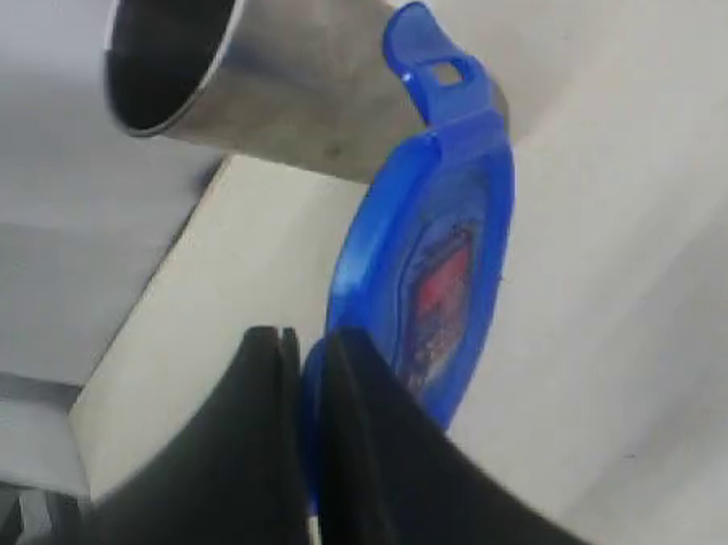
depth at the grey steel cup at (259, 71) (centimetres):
24.6
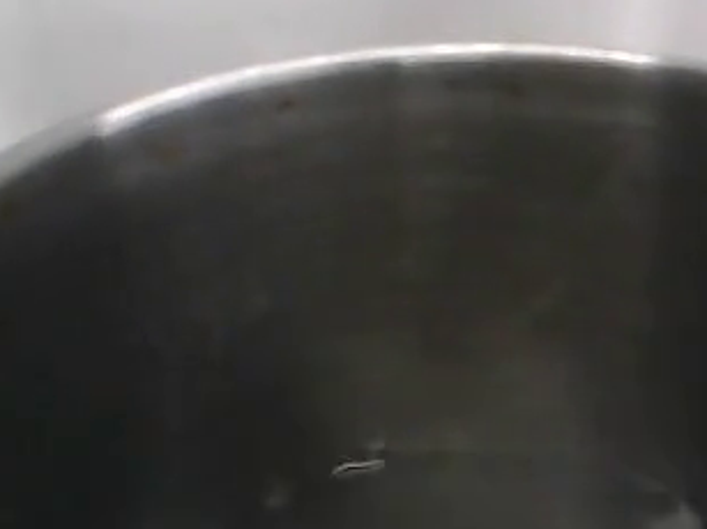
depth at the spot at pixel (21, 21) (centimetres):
22.7
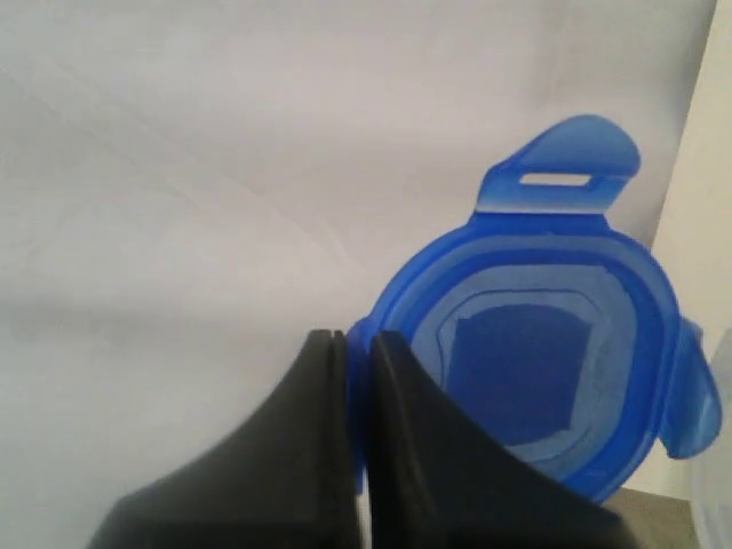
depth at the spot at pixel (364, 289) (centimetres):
43.7
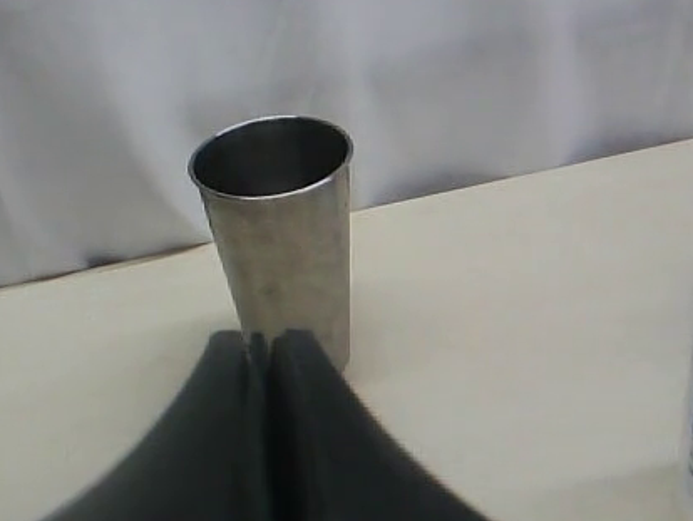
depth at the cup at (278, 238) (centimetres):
43.3
